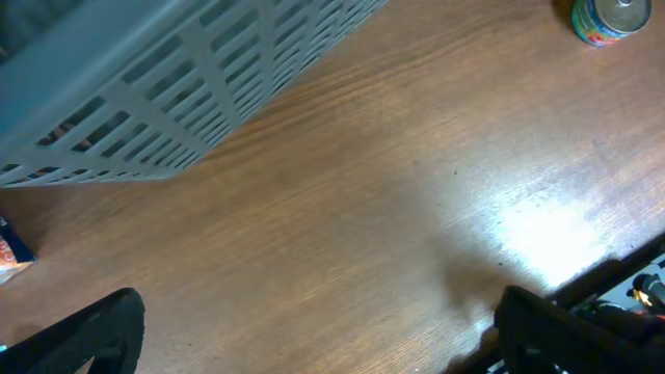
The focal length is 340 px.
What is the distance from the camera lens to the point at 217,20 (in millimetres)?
127

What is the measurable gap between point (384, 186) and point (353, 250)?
0.255ft

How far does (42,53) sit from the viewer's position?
0.08 m

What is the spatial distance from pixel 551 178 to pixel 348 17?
0.30 m

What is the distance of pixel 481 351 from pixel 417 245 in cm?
13.7

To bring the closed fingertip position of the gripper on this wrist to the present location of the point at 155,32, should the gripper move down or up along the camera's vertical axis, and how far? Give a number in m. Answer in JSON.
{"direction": "up", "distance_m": 0.074}

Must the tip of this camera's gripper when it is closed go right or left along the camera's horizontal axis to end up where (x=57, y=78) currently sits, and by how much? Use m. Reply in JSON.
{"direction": "left", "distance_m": 0.065}

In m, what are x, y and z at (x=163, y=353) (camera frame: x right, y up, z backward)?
(-0.168, -0.164, -0.331)

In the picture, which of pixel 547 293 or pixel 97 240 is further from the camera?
pixel 547 293

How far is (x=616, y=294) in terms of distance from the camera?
368 millimetres

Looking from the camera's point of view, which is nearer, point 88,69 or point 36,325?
point 88,69

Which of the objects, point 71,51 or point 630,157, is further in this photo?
point 630,157

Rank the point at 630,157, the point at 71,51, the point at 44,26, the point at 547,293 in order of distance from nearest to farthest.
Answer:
the point at 71,51
the point at 44,26
the point at 547,293
the point at 630,157

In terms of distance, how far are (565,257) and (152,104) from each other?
1.452 ft

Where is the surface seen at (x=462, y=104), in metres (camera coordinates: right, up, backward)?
(0.151, 0.097, -0.391)

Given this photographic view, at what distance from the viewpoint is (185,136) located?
0.750 ft

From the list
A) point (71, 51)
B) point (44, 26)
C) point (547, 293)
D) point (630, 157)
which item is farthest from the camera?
point (630, 157)

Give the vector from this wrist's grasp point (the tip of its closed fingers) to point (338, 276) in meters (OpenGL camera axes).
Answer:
(0.007, -0.060, -0.262)

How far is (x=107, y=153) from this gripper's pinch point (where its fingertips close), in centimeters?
13.4

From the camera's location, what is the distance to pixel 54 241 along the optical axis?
0.33 metres

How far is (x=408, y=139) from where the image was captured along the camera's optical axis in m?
0.38

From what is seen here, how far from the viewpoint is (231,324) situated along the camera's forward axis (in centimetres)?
34.1

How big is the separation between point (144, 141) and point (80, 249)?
0.748ft

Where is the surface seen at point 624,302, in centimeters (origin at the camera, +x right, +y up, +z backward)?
(32.3, -12.7, -36.9)

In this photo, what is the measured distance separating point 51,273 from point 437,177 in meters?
0.41

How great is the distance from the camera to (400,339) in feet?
1.18

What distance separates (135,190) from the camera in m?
0.34
